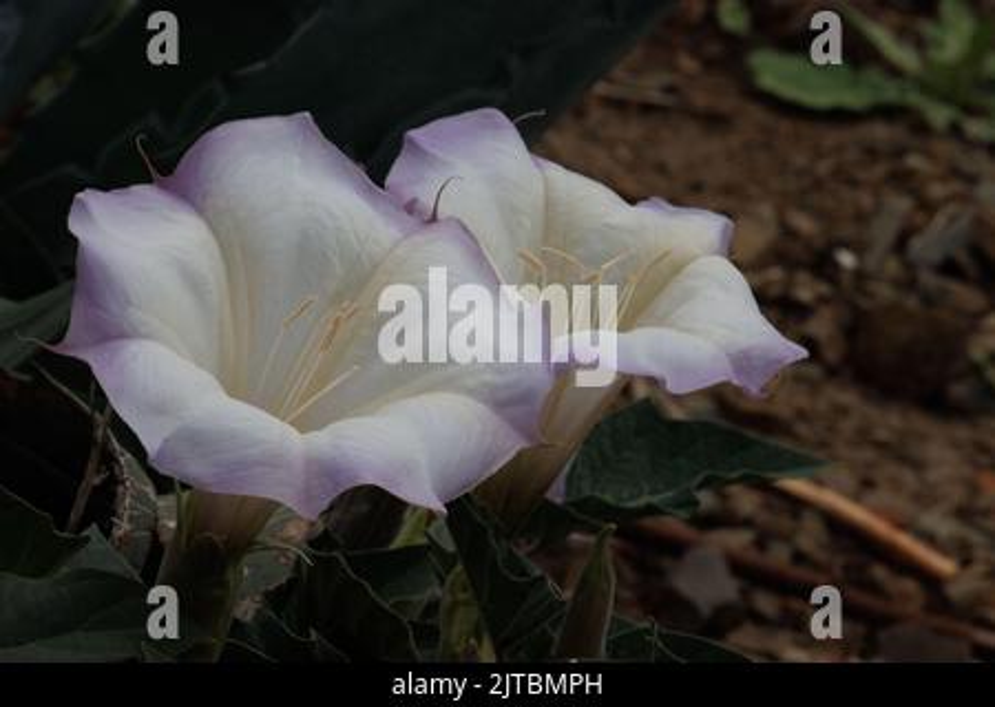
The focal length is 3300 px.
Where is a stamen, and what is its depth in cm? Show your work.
Pixel: (317, 354)
Edges: (277, 416), (350, 301)
Size in the image = sqrt((350 - 277)**2 + (416 - 301)**2) = 136 px
Physical size ~ 3.8 cm
Distance from the camera = focal length * physical size / size in the image = 3300 * 3.8 / 136 = 92.2 cm
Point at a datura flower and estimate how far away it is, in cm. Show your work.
Pixel: (281, 328)
Edges: (78, 199), (503, 460)
Size in the image = sqrt((503 - 78)**2 + (460 - 199)**2) = 499 px
Physical size ~ 13.6 cm
Distance from the camera = focal length * physical size / size in the image = 3300 * 13.6 / 499 = 89.9 cm
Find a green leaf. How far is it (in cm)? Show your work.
Pixel: (668, 465)
Edges: (567, 476), (823, 462)
Size in the image = sqrt((823 - 567)**2 + (476 - 462)**2) = 256 px
Physical size ~ 8.3 cm
Distance from the camera = focal length * physical size / size in the image = 3300 * 8.3 / 256 = 107.0 cm
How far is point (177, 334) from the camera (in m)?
0.89
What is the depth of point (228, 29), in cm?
115.3
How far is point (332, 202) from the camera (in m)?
0.94
